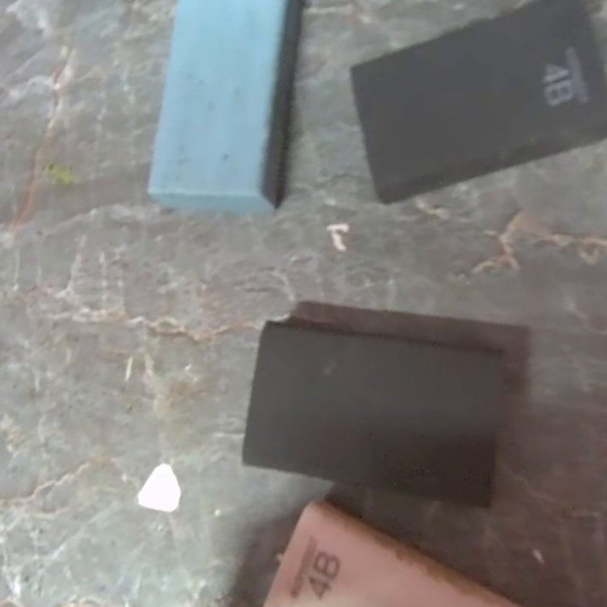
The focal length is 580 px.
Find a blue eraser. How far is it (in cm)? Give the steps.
Pixel: (219, 147)
Opposite edges: (165, 84), (288, 96)
Span in pixels = sqrt((288 - 165)**2 + (96 - 84)**2) = 124 px
Physical span ~ 2.6 cm
Depth = focal length * physical span / span in pixels = 580 * 2.6 / 124 = 12.2 cm
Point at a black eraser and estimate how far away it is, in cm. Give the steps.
Pixel: (490, 97)
Opposite edges: (362, 131), (601, 60)
Span in pixels = sqrt((601 - 362)**2 + (131 - 60)**2) = 249 px
Physical span ~ 4.3 cm
Depth = focal length * physical span / span in pixels = 580 * 4.3 / 249 = 10.0 cm
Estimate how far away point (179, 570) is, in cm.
11.4
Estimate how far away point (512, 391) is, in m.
0.106
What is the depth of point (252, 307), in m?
0.119
